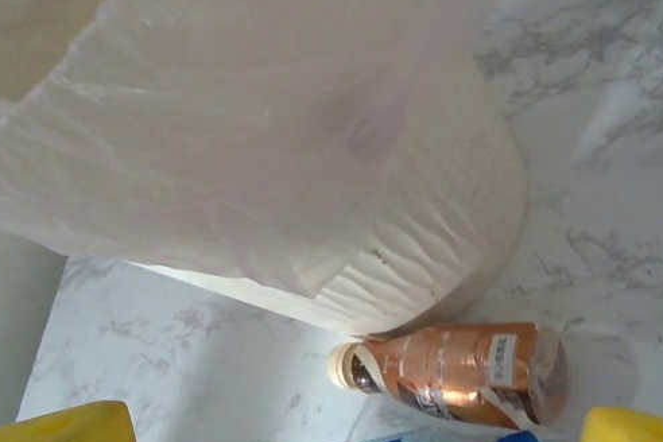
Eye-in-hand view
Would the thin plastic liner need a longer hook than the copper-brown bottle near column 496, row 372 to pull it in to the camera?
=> no
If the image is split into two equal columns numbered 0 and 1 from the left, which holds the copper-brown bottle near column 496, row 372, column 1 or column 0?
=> column 1
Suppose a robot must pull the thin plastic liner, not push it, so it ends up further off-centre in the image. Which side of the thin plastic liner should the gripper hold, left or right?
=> left
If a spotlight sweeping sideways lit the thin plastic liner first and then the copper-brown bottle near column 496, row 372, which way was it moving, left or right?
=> right
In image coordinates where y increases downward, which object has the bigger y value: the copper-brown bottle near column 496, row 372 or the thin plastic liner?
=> the copper-brown bottle
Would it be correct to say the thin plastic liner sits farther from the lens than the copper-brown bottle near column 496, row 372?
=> no
